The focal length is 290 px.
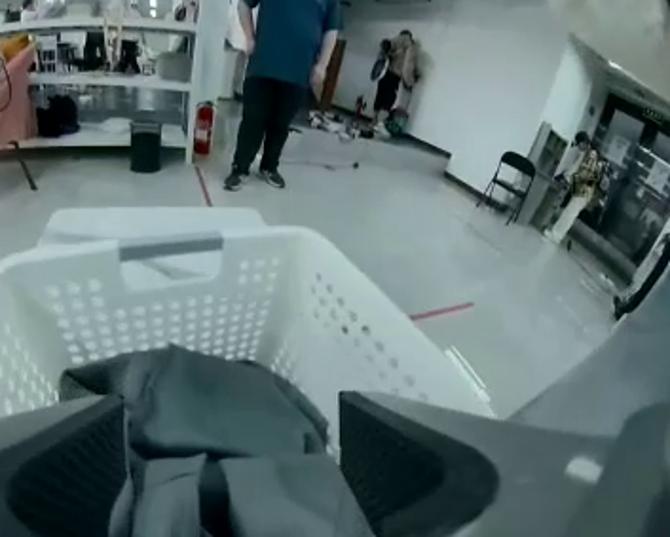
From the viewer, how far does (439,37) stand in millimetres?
3864

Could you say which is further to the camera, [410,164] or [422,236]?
[410,164]

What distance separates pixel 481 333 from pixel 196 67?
237.8 centimetres

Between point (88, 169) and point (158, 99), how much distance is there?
1.120 m

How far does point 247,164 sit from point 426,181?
8.548 feet

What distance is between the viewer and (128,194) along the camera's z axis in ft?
4.370

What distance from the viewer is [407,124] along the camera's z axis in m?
4.594

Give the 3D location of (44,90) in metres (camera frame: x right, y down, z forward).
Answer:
(-1.997, -1.358, 1.149)

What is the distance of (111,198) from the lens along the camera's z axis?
4.074 ft

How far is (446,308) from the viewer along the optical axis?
1587mm

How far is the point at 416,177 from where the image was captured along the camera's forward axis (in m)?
3.704

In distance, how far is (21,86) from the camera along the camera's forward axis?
2.430ft

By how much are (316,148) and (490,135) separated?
2554 mm

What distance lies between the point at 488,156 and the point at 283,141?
10.376ft

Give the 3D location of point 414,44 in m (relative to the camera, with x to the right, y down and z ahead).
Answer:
(1.522, -3.522, 4.097)

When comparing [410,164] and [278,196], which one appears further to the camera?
[410,164]

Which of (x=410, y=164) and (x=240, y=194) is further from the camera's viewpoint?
(x=410, y=164)

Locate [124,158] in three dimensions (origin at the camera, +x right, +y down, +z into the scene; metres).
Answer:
(-1.535, -0.856, 1.670)

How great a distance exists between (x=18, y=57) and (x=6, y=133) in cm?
41.8

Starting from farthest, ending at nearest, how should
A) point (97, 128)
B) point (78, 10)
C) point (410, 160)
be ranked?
point (410, 160) > point (97, 128) > point (78, 10)

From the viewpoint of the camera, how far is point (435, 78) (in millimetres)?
4102

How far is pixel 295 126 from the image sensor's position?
273.7 centimetres

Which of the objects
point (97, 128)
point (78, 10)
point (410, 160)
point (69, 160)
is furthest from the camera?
point (410, 160)
